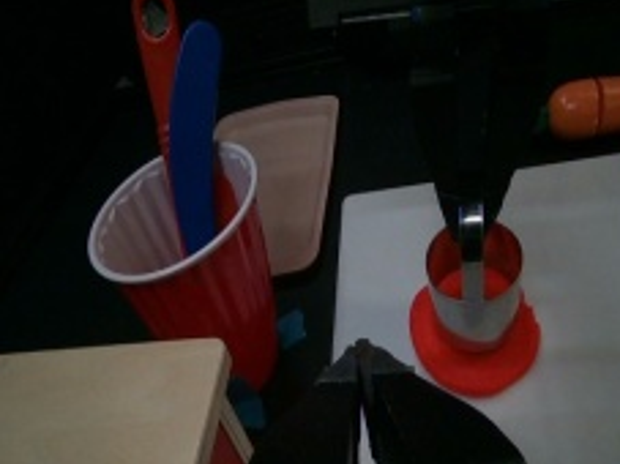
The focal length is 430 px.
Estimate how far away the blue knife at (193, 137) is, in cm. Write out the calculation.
Actual size ≈ 2.4 cm
Edge pixels: (169, 136), (210, 138)
Apparent size = √((210 − 169)² + (138 − 136)²) = 41 px
Distance = focal length × actual size / apparent size = 430 × 2.4 / 41 = 25.2 cm
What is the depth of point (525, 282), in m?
0.308
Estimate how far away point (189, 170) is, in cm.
26.2
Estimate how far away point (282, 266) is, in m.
0.363
